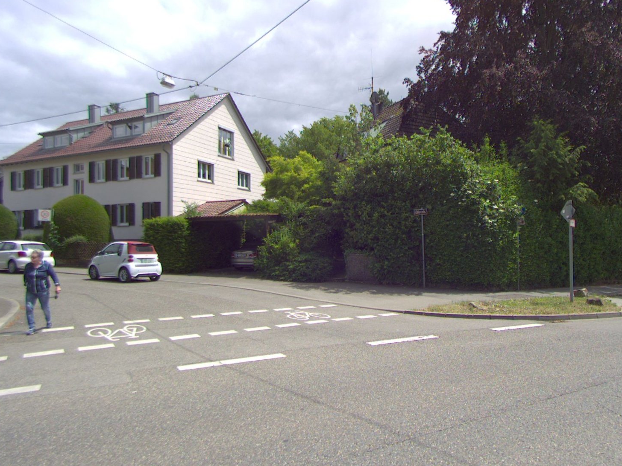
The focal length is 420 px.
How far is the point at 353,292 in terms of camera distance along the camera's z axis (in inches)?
517

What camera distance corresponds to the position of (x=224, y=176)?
30.6m

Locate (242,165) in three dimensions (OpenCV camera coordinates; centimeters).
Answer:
(-517, -490, 3242)

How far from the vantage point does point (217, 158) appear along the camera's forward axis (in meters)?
29.9

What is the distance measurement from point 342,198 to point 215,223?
8.61m

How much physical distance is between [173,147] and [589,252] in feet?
74.8

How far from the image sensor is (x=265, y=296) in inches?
478

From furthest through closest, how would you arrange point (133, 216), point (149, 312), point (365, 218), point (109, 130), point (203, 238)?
point (109, 130) > point (133, 216) > point (203, 238) > point (365, 218) > point (149, 312)

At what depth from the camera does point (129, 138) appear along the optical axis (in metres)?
27.4

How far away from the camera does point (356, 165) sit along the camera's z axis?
17.7 m

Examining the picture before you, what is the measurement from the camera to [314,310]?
33.2 feet

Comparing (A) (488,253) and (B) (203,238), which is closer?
(A) (488,253)

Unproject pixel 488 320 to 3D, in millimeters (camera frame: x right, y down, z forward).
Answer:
(3850, 1813, 8842)

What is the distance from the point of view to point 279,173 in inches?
877

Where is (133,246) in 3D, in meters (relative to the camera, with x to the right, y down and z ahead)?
(-6.90, 0.53, 16.87)

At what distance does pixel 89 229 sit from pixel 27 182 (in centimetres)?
1272

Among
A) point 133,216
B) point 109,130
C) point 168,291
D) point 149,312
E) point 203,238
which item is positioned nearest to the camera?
point 149,312

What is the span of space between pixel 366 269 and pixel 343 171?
5200 millimetres

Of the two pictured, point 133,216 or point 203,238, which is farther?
point 133,216

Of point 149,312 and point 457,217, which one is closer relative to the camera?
point 149,312

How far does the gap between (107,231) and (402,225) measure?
17.8 m

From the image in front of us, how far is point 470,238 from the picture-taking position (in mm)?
14616

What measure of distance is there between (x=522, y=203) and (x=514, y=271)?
2466 mm
